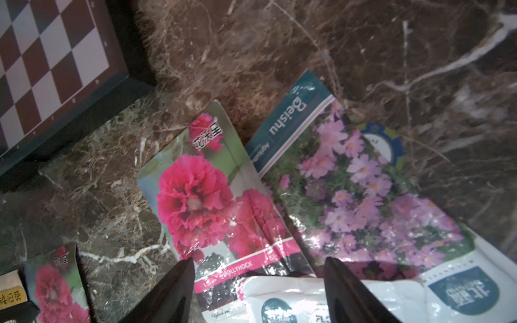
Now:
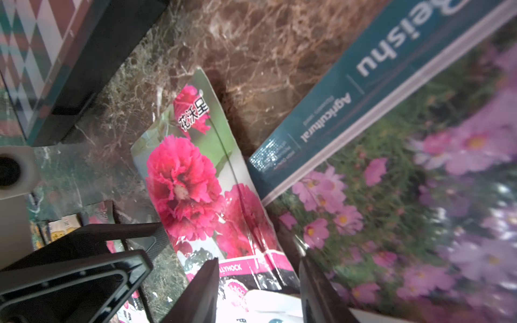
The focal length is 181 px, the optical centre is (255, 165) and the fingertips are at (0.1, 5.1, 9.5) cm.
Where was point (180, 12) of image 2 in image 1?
[164, 91]
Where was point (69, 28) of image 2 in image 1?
[71, 97]
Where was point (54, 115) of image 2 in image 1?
[22, 162]
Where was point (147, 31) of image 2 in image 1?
[136, 100]
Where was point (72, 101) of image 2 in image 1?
[48, 148]
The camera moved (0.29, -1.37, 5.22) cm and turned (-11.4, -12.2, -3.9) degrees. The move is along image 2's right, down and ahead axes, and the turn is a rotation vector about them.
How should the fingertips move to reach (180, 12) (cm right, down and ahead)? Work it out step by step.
In image 1: (164, 91)
Lens distortion: small
Corrected for the turn = (164, 91) rotated by (11.4, 12.2, 3.9) degrees = (208, 48)
Parallax in y = 48 − 12 = 36 px
Pixels from centre = 48 − 165 = -117 px
Depth = (focal length × move down − pixels from centre × move ahead) / parallax = (181 × (-1.37) − (-117) × 5.22) / 36 = (-247.97 − (-610.74)) / 36 = 362.77 / 36 = 10.1 cm
Right of the camera ≈ -4.2 cm
Down from the camera ≈ -8.0 cm
From the fingertips = (right, down, depth) − fingertips = (-4.2, -8.0, 10.1) − (0.1, 5.1, 9.5) = (-4.3, -13.1, 0.6) cm
Between the fingers? no
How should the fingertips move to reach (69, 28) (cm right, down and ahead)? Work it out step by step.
In image 1: (71, 97)
Lens distortion: small
Corrected for the turn = (71, 97) rotated by (11.4, 12.2, 3.9) degrees = (129, 58)
Parallax in x = 129 − 69 = 60 px
Pixels from centre = 129 − 255 = -126 px
Depth = (focal length × move right − pixels from centre × move ahead) / parallax = (181 × 0.29 − (-126) × 5.22) / 60 = (52.49 − (-657.72)) / 60 = 710.21 / 60 = 11.8 cm
Right of the camera ≈ -12.2 cm
Down from the camera ≈ -8.4 cm
From the fingertips = (right, down, depth) − fingertips = (-12.2, -8.4, 11.8) − (0.1, 5.1, 9.5) = (-12.3, -13.5, 2.3) cm
Between the fingers? no
